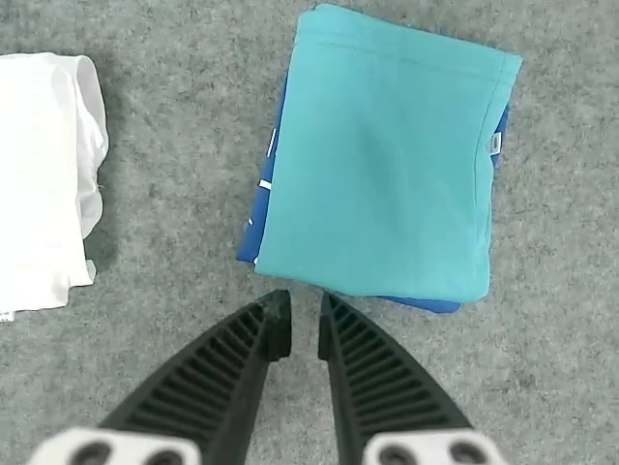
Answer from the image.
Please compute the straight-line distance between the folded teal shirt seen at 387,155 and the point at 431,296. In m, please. 0.092m
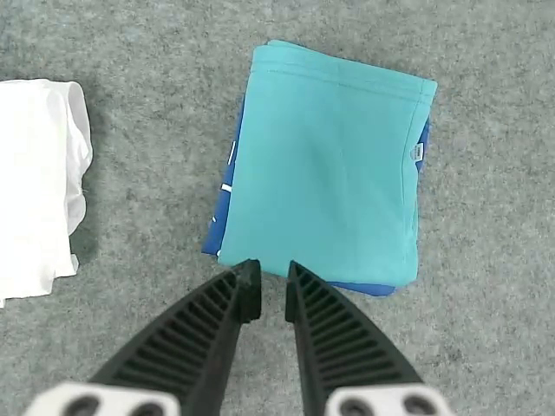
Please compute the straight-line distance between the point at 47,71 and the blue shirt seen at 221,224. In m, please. 0.171m
